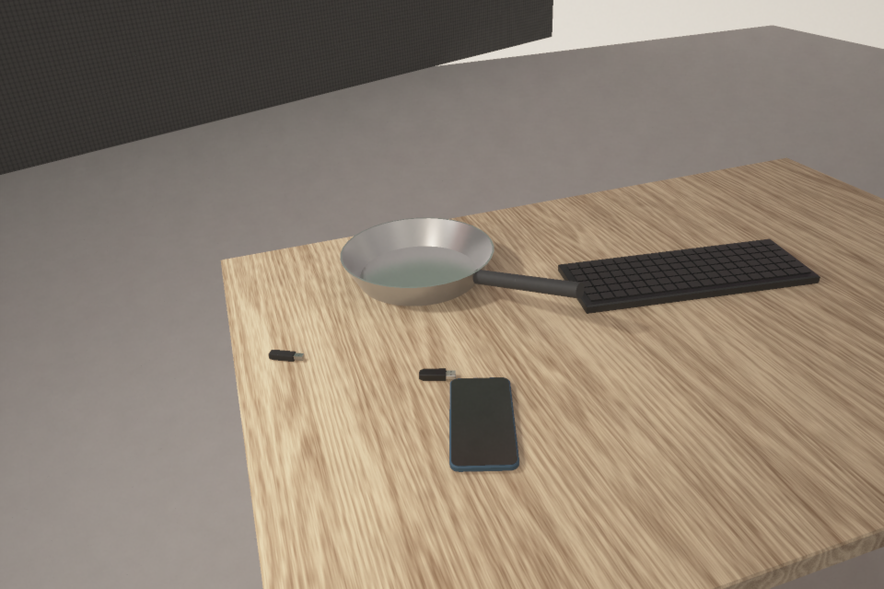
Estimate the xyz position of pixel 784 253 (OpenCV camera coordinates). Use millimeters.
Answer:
(531, -64, 1080)

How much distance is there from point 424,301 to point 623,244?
1.230 ft

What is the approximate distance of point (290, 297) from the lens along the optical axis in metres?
1.06

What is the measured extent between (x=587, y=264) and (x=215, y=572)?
96.4 centimetres

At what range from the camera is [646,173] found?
123.62 inches

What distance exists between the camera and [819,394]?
2.677 ft

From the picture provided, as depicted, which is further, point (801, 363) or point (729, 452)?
point (801, 363)

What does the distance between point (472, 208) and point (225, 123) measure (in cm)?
198.2

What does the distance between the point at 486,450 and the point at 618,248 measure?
53.3cm

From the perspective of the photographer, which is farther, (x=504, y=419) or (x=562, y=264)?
(x=562, y=264)

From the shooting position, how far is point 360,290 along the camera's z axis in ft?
3.53

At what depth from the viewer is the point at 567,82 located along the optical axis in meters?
4.59

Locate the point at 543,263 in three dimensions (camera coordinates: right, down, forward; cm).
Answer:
(16.4, -5.0, 112.2)

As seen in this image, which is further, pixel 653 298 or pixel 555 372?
pixel 653 298

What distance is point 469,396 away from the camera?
0.83m

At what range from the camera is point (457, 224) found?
116.8cm

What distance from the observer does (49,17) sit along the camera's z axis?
3419 millimetres
